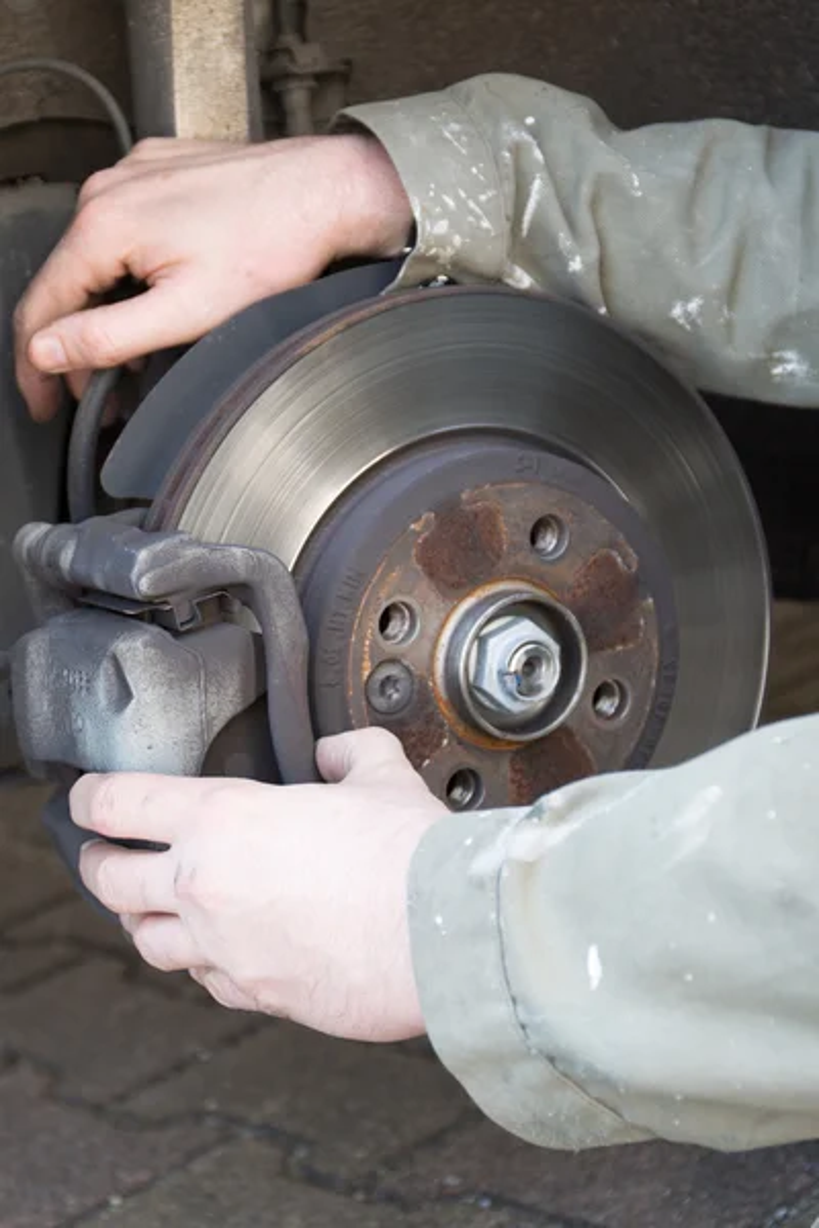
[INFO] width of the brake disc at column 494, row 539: 0.263 meters
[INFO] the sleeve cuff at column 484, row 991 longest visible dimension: 0.121 meters
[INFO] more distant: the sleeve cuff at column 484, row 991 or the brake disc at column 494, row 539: the brake disc
